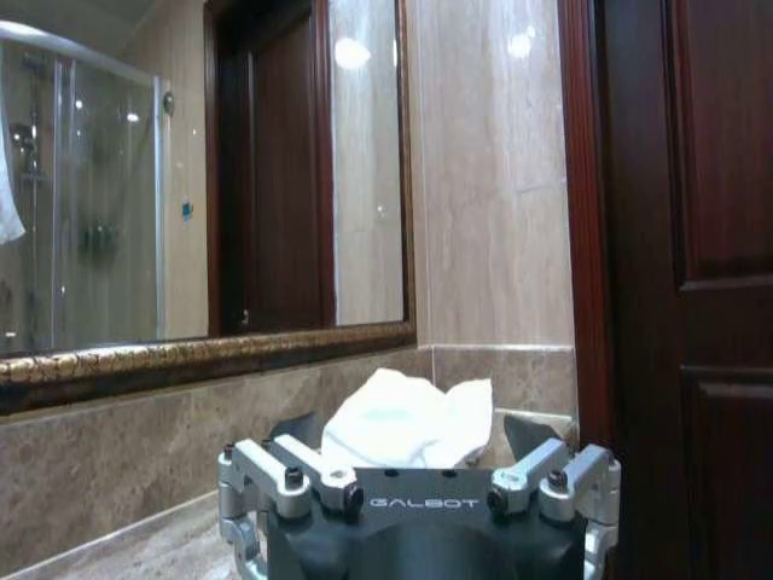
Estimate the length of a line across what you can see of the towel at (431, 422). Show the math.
Real span ≈ 25.1 cm
Endpoints: (335, 414), (491, 427)
Span in pixels = √((491 − 335)² + (427 − 414)²) = 157 px
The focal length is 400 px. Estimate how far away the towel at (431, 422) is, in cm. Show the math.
Distance = focal length × real span / span in pixels = 400 × 25.1 / 157 = 63.9 cm
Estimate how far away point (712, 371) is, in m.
0.829
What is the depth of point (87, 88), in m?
2.071
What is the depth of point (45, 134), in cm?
194.4
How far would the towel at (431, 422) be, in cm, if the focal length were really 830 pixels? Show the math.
Distance = focal length × real span / span in pixels = 830 × 25.1 / 157 = 132.7 cm
